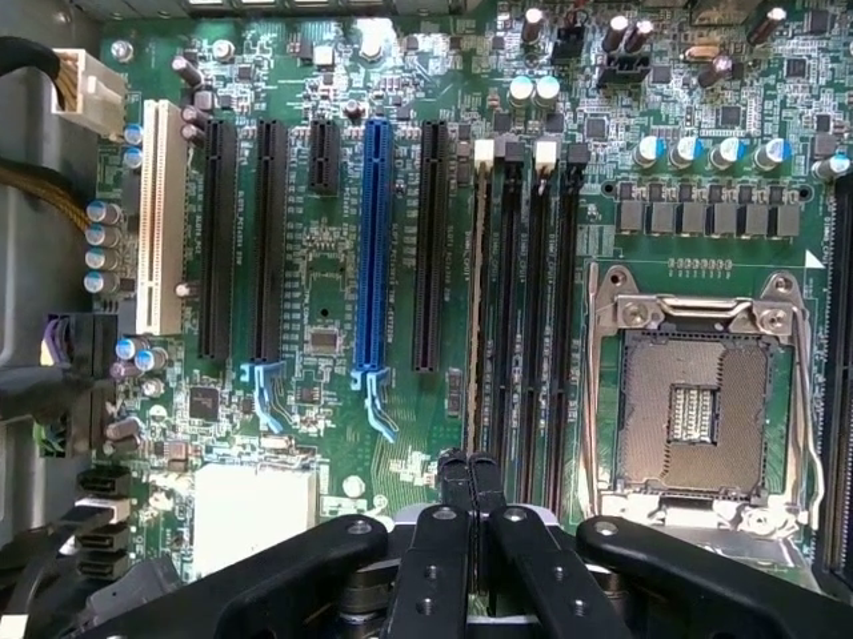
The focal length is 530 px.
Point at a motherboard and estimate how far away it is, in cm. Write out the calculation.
Pixel: (525, 233)
Endpoints: (87, 287), (829, 292)
Apparent span = sqrt((829 - 87)**2 + (292 - 287)**2) = 742 px
True span ~ 27.0 cm
Distance = focal length * true span / apparent span = 530 * 27.0 / 742 = 19.3 cm
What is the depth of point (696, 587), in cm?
8.5
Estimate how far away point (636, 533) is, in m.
0.10
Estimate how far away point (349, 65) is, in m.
0.20
